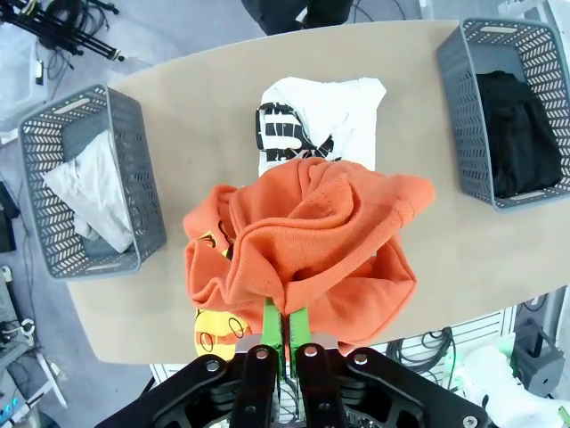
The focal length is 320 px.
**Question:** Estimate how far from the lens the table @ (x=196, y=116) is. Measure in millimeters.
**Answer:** 530 millimeters

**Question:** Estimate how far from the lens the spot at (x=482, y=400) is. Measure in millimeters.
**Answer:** 604 millimeters

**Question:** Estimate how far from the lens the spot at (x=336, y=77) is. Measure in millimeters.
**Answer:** 506 millimeters

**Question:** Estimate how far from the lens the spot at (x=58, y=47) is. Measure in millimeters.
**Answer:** 1343 millimeters

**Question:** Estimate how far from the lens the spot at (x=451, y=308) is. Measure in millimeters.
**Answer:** 568 millimeters

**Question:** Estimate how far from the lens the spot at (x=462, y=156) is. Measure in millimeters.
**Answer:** 491 millimeters

